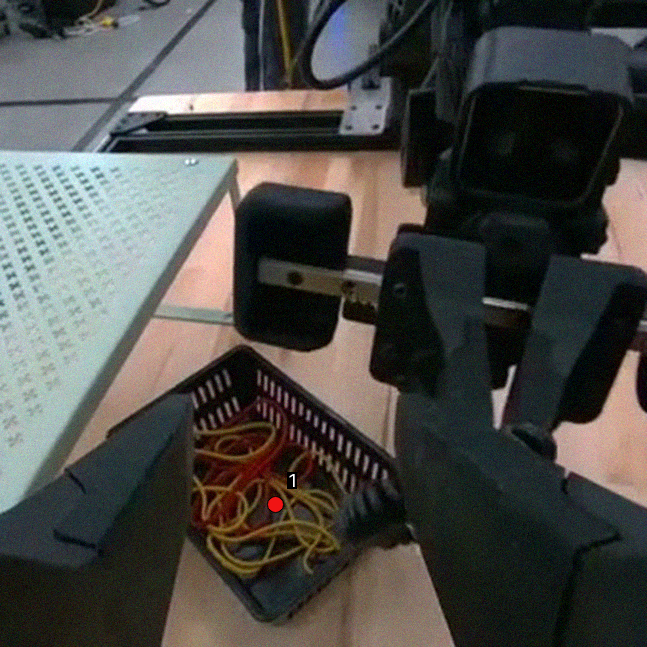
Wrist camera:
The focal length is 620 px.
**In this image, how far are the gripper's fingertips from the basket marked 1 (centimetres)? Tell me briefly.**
Roughly 29.6 cm.

